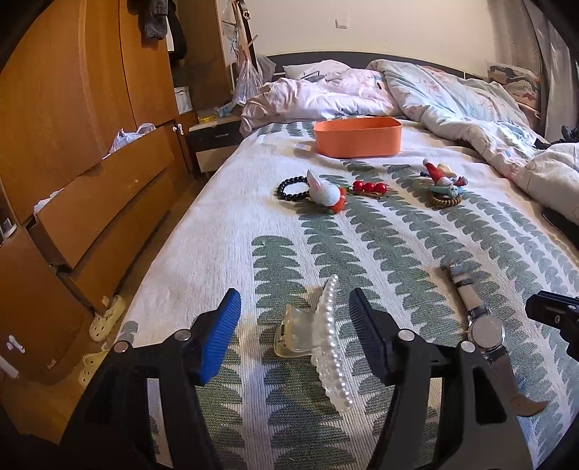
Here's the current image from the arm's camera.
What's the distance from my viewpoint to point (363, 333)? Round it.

3 inches

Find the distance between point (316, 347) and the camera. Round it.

5 inches

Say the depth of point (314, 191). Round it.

11 inches

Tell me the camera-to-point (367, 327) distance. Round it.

3 inches

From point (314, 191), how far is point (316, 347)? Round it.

8 inches

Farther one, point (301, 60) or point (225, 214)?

Point (301, 60)

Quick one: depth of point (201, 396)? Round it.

5 inches

